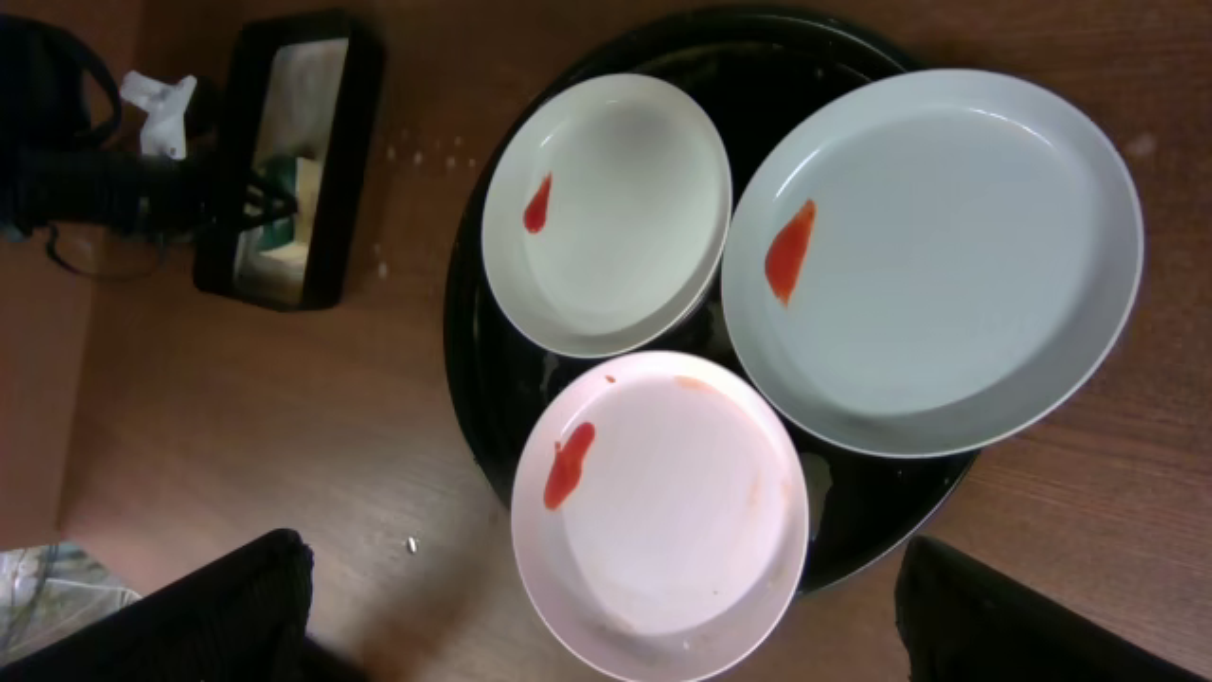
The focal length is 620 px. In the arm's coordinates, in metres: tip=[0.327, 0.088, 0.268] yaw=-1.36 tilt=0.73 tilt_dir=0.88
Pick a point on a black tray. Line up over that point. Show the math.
Black tray: pixel (764, 63)
Spot straight below the gripper: (848, 457)
Offset right in the image: about -0.037 m
Offset up in the image: about 0.234 m
Image right, in the arm's axes = (cos(yaw), sin(yaw)) = (cos(-1.36), sin(-1.36)) = (0.209, -0.978)
Image up, in the arm's axes = (-sin(yaw), cos(yaw)) = (0.978, 0.209)
Move = offset right * image right + offset up * image up = -0.037 * (0.209, -0.978) + 0.234 * (0.978, 0.209) = (0.221, 0.085) m
Goal = tip + move = (0.327, 0.088) + (0.221, 0.085) = (0.548, 0.173) m
Distance to move = sqrt(0.221^2 + 0.085^2) = 0.237 m
Lined up before the move (within 0.02 m)? 0.237 >= 0.02, so no
